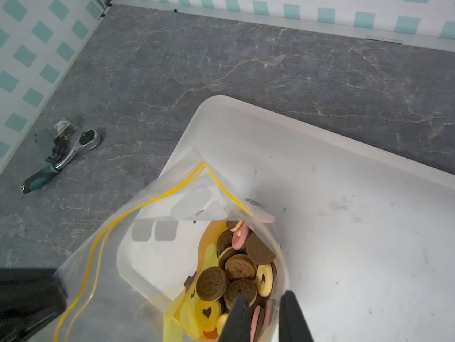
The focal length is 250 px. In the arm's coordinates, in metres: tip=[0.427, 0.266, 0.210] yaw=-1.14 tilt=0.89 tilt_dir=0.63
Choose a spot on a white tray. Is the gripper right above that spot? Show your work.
White tray: at (389, 230)
Going straight down, the gripper lands at: (302, 297)
Error right in the image ≈ 0.098 m
Error up in the image ≈ 0.065 m
Image right, in the arm's axes = (cos(yaw), sin(yaw)) = (cos(-1.14), sin(-1.14)) = (0.418, -0.909)
Image up, in the arm's axes = (-sin(yaw), cos(yaw)) = (0.909, 0.418)
Move = error right × image right + error up × image up = 0.098 × (0.418, -0.909) + 0.065 × (0.909, 0.418) = (0.100, -0.062) m
Target = tip + move = (0.427, 0.266) + (0.100, -0.062) = (0.527, 0.204) m
Distance to move = √(0.100² + (-0.062)²) = 0.118 m
Lined up (within 0.02 m)? 0.118 ≥ 0.02, so no
